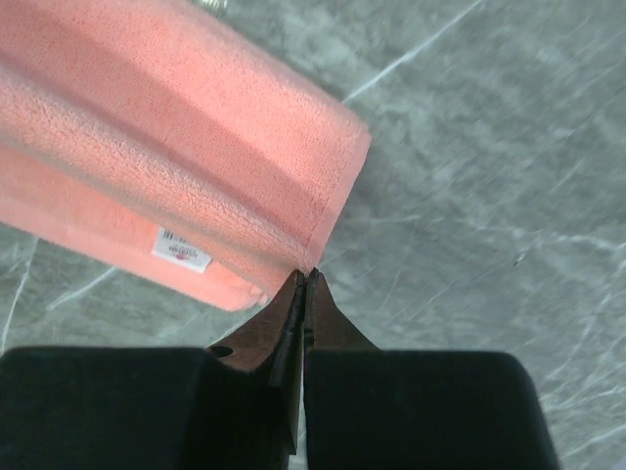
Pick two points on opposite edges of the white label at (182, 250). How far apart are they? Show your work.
Physical span ~ 3.0 cm
Edges: (156, 240), (210, 261)
Span in pixels = sqrt((210 - 156)**2 + (261 - 240)**2) = 58 px
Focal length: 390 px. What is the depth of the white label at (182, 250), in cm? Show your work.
Distance = focal length * physical span / span in pixels = 390 * 3.0 / 58 = 20.2 cm
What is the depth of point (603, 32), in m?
0.214
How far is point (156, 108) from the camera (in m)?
0.184
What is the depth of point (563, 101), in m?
0.225
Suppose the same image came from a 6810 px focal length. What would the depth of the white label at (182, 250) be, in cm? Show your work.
Distance = focal length * physical span / span in pixels = 6810 * 3.0 / 58 = 352.2 cm
